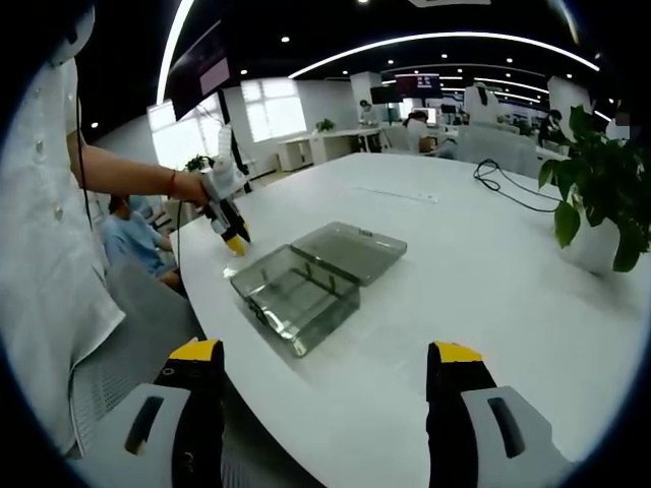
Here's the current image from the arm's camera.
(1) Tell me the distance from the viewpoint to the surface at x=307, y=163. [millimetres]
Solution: 4965 millimetres.
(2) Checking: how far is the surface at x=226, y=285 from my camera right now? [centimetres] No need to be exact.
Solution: 37 centimetres.
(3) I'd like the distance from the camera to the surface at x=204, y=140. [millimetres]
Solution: 3886 millimetres.
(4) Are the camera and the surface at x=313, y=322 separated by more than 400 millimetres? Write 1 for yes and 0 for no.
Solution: 0
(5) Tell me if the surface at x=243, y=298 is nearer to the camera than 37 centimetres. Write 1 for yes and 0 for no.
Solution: 1
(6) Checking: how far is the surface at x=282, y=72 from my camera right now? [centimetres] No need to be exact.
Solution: 426 centimetres.
